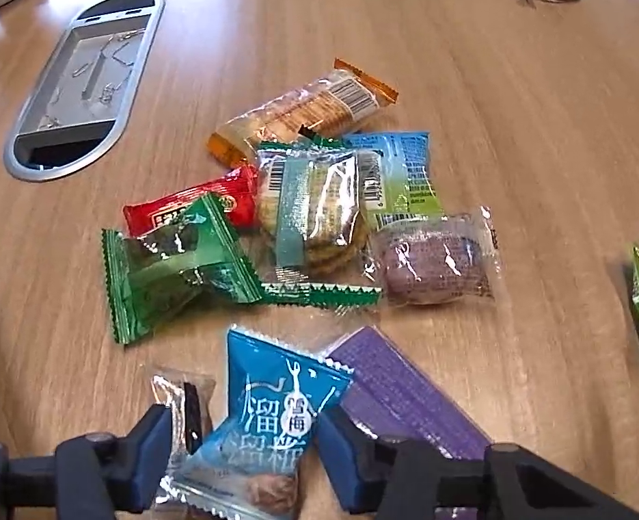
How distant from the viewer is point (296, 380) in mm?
171

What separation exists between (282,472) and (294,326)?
0.075 m

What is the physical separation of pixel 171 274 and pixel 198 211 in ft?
0.115

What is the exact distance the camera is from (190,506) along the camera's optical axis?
176 mm

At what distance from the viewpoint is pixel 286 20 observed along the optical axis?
0.377 meters

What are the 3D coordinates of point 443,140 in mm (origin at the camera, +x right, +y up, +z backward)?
(76, 72, -295)

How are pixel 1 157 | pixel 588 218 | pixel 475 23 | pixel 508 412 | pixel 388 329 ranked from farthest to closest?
pixel 475 23, pixel 1 157, pixel 588 218, pixel 388 329, pixel 508 412

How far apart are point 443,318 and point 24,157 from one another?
0.274 m

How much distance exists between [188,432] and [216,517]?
0.119 ft

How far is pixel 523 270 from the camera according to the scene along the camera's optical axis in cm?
24.4

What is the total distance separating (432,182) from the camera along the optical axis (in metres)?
0.276

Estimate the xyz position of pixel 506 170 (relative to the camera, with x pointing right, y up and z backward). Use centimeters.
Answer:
(11.1, 5.3, -28.4)

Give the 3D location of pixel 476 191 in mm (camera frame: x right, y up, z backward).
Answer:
(88, 39, -273)

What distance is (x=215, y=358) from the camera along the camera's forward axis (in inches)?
8.43

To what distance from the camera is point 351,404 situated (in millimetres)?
174

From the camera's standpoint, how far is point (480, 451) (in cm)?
17.0

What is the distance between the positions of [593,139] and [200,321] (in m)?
0.279

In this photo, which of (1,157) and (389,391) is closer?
(389,391)

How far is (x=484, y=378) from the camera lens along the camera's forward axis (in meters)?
0.211

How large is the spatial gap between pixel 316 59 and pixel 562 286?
0.223 meters

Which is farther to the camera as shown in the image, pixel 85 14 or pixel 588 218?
pixel 85 14

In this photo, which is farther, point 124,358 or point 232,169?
point 232,169

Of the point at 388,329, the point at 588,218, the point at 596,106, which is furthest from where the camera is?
the point at 596,106
